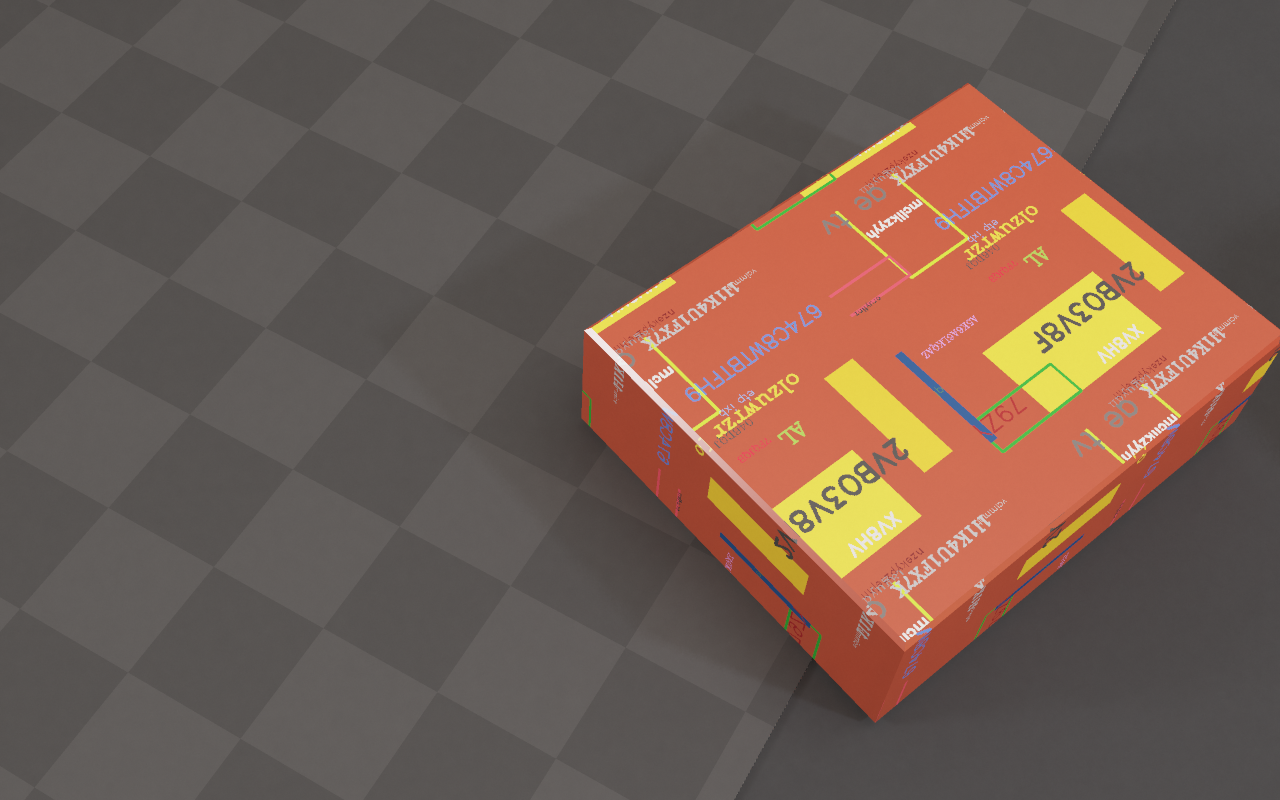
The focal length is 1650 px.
The straight-line distance between the box at pixel [920, 388] and the spot at [744, 579] is 0.042 meters.
Of the two, the spot at [687, 122] and the box at pixel [920, 388], the farther is the spot at [687, 122].
The spot at [169, 142] lies at a distance from the spot at [1136, 498] of about 0.189 meters.
The z-distance from the camera to the spot at [1218, 109] is 0.334 meters.
The scene depth at the spot at [169, 142] is 0.315 meters.
In camera coordinates, the spot at [994, 151] has a depth of 0.287 meters.
The spot at [1136, 498] has a depth from the camera of 0.276 meters.
